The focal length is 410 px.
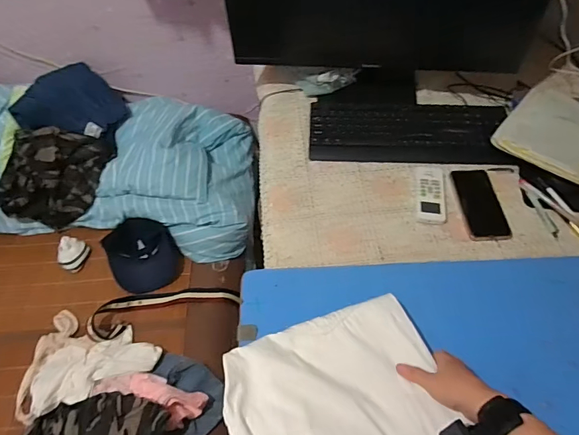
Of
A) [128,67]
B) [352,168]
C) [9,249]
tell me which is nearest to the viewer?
[352,168]

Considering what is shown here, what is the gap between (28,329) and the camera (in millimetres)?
1013

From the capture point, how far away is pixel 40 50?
1234 millimetres

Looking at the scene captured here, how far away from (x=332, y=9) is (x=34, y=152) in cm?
87.4

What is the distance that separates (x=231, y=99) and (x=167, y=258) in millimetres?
621

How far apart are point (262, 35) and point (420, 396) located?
81.4 cm

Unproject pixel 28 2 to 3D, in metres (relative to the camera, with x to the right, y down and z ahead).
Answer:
(-0.726, -0.597, 1.129)

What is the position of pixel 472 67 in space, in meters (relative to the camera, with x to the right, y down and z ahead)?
(0.423, -0.345, 0.940)

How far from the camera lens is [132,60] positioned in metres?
1.289

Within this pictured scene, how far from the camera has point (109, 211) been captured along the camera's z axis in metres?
1.162

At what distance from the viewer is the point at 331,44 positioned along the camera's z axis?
39.55 inches

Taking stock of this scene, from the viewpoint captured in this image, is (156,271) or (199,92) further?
(199,92)

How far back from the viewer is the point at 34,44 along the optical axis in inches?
48.00

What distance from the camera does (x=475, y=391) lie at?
1.529 feet

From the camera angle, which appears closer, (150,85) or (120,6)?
(120,6)

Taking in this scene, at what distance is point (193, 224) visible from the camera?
109.6 cm

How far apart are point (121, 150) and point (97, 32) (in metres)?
0.366

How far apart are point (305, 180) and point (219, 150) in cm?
48.9

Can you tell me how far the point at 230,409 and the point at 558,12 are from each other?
90.4cm

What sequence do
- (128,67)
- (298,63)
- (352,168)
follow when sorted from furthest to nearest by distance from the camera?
(128,67) → (298,63) → (352,168)

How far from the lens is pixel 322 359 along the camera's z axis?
0.563 m

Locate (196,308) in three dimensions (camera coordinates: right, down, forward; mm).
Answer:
(-238, 233, 1039)
